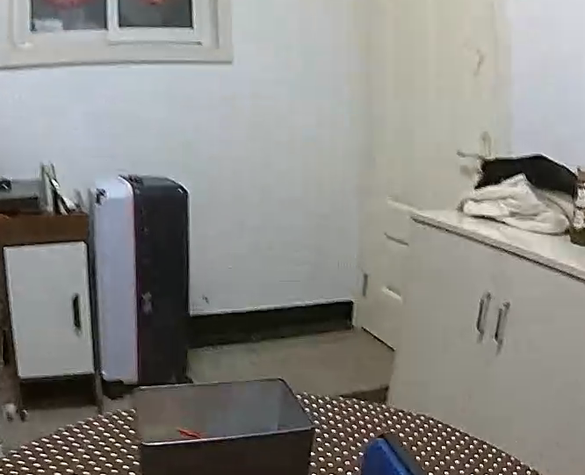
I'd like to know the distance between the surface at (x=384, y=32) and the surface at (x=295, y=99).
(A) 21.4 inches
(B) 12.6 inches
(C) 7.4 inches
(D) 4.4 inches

A

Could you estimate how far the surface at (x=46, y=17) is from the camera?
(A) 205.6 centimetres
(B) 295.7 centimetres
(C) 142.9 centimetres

A

